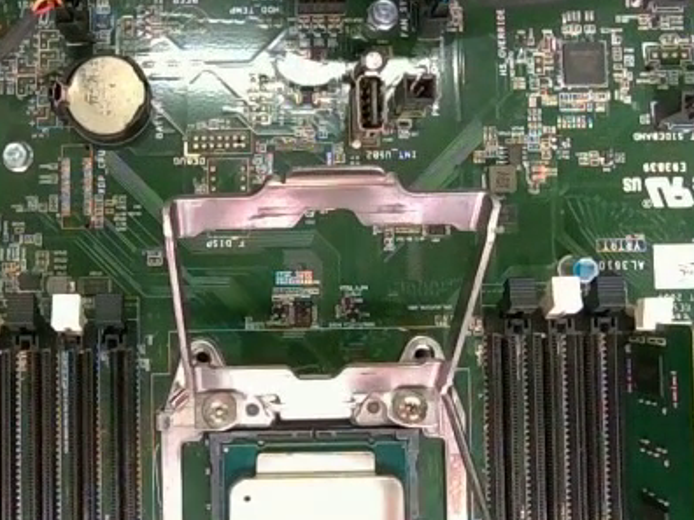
Q1. What sign is the chip at (582, 56)'s horizontal offset from centre if rightward counts as positive, positive or negative?
A1. positive

Q2. Splitting the image down the middle, would the left piece hold more or less of the green board at (656, 200) than the right piece?
A2. less

Q3. To tow the green board at (656, 200) further from the centre of the photo, which side of it should the rope be tied to, left or right?
A3. right

